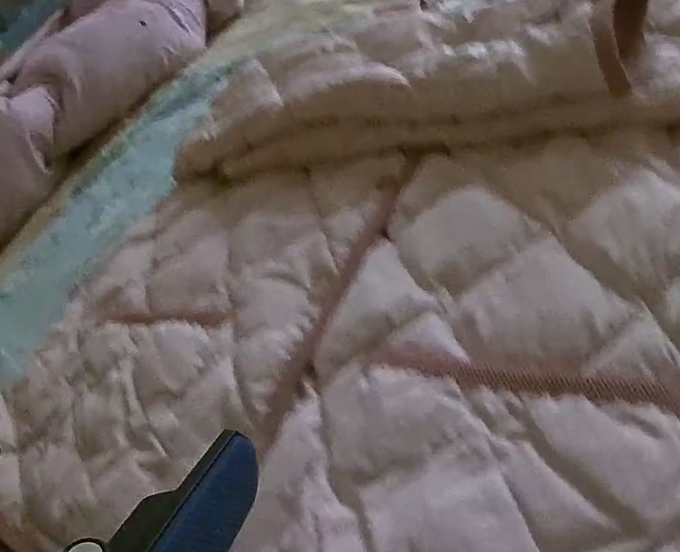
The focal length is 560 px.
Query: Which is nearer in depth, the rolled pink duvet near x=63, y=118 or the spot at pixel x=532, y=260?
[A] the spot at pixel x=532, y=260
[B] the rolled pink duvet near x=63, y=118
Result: A
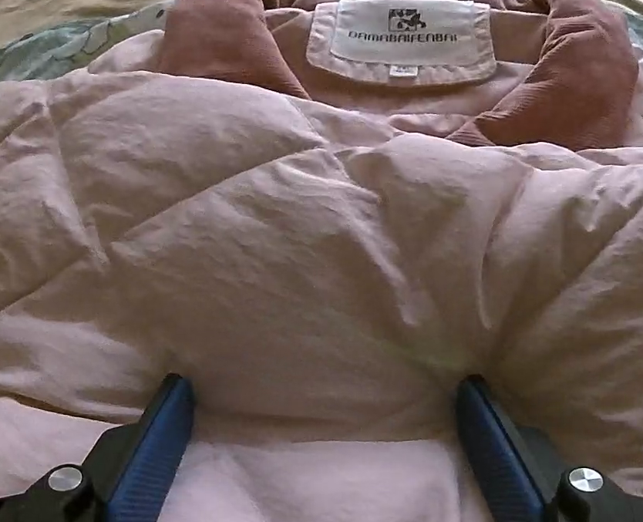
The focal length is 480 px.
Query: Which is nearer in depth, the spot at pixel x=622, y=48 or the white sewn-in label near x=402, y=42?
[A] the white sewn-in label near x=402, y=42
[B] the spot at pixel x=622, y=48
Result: B
